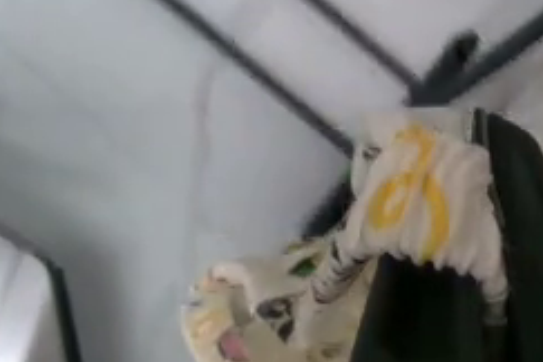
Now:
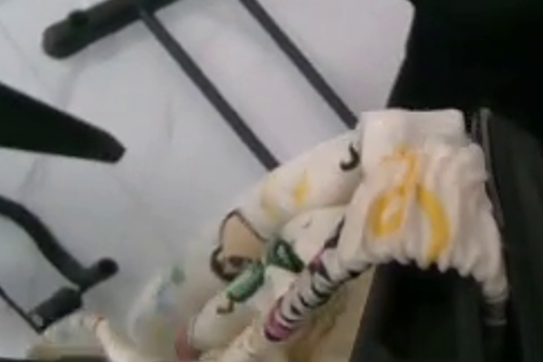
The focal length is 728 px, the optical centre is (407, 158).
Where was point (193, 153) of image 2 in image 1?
out of view
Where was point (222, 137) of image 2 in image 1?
out of view
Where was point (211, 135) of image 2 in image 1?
out of view
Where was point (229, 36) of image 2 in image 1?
out of view
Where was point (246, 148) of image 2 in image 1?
out of view
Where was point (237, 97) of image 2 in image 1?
out of view
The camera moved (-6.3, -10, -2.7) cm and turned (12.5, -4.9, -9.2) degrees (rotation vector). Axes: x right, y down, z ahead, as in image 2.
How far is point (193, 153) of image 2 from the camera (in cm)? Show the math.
Same point in image 1: out of view, so can't triangulate
Depth ≈ 99.4 cm
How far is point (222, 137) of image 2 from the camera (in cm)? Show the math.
Same point in image 1: out of view, so can't triangulate
Depth ≈ 101.7 cm
